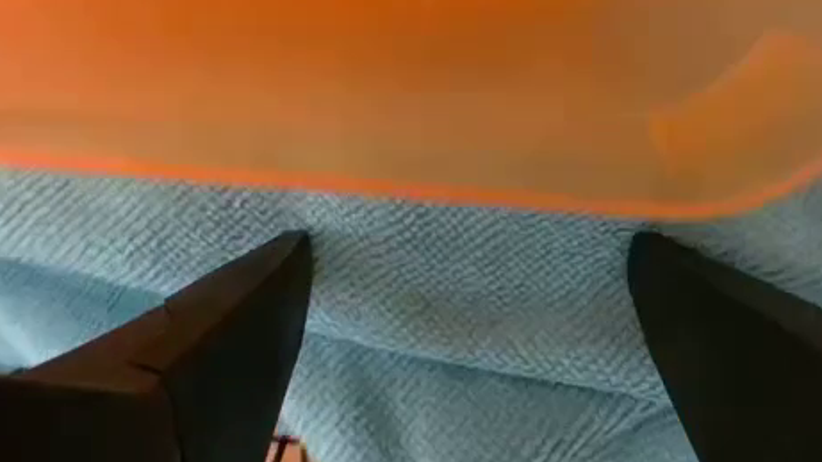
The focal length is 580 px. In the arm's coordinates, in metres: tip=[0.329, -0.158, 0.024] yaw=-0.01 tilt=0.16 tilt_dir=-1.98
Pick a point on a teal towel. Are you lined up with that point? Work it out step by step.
Teal towel: pixel (457, 282)
Where the gripper would land: (478, 263)
Error right in the picture ≈ -0.004 m
Error up in the picture ≈ -0.004 m
Picture right, in the arm's axes = (cos(yaw), sin(yaw)) = (cos(-0.01), sin(-0.01)) = (1.000, -0.010)
Picture up, in the arm's axes = (-sin(yaw), cos(yaw)) = (0.010, 1.000)
Move = error right · picture right + error up · picture up = -0.004 · (1.000, -0.010) + (-0.004) · (0.010, 1.000) = (-0.004, -0.004) m
New position = tip + move = (0.329, -0.158) + (-0.004, -0.004) = (0.325, -0.162) m
Length of the move = √((-0.004)² + (-0.004)²) = 0.006 m
Lined up (within 0.02 m)? 0.006 < 0.02, so yes
